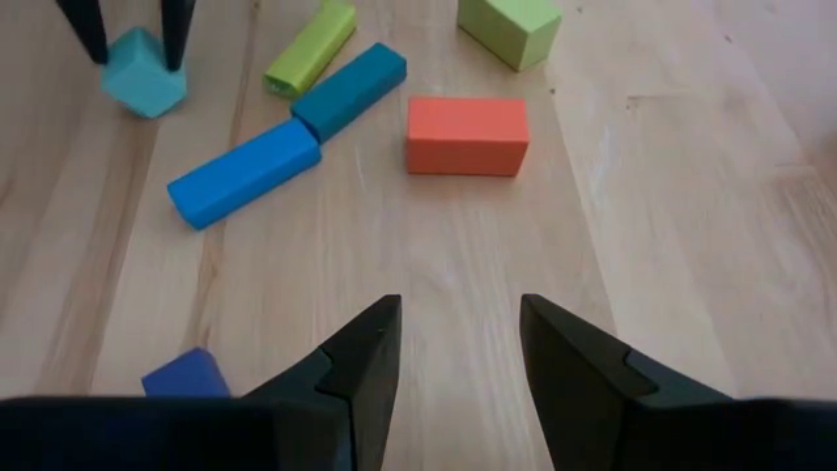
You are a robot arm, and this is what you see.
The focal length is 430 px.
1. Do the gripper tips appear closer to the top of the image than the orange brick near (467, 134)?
No.
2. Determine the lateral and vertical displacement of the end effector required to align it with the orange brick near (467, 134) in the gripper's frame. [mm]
Shift 12 mm right and 30 mm up.
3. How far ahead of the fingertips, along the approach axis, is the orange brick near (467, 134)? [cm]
11.9 cm in the pointing direction.
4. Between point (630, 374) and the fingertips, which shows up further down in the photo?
Point (630, 374) is further down in the photo.
